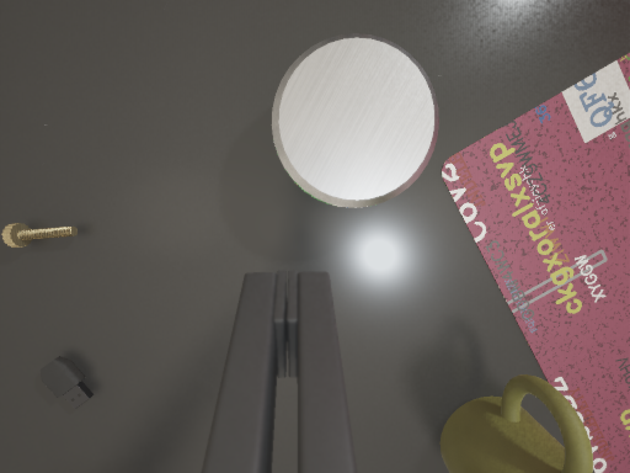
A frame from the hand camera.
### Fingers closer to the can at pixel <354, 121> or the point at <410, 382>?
can at pixel <354, 121>

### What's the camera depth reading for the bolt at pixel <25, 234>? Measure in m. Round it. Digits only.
0.18

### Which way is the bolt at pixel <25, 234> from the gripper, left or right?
left

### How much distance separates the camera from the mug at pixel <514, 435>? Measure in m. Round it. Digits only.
0.17

